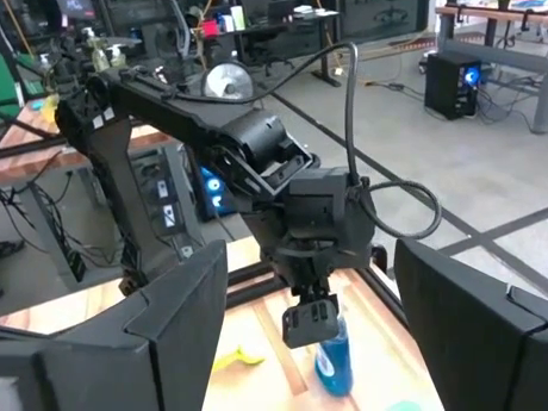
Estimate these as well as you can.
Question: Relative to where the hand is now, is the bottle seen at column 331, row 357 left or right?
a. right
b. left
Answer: a

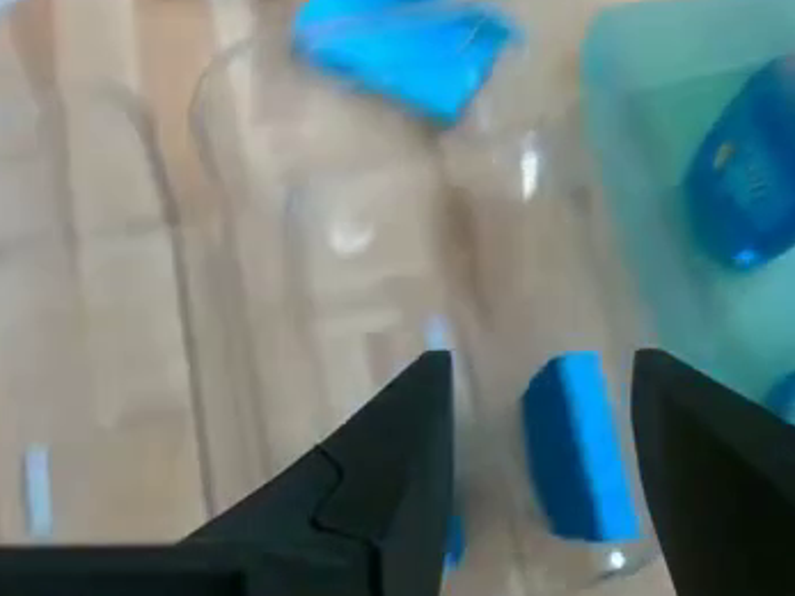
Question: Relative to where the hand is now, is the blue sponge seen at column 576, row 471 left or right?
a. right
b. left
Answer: a

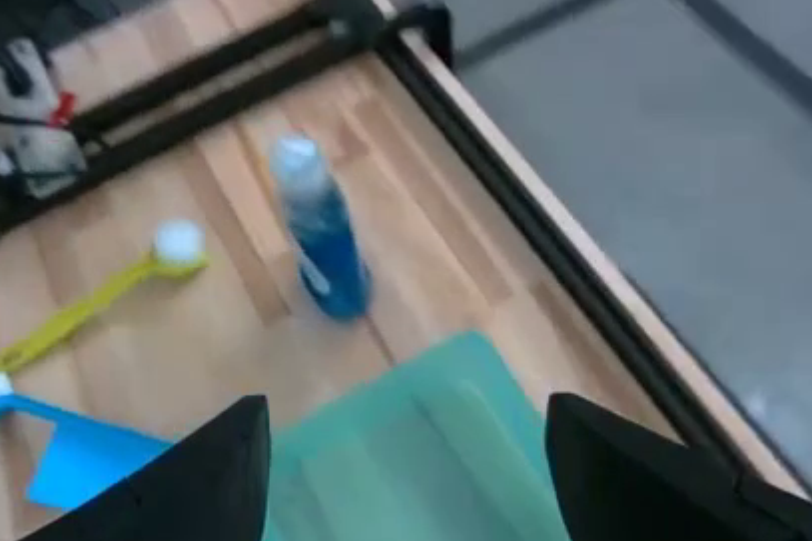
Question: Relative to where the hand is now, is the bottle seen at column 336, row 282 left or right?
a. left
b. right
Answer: a

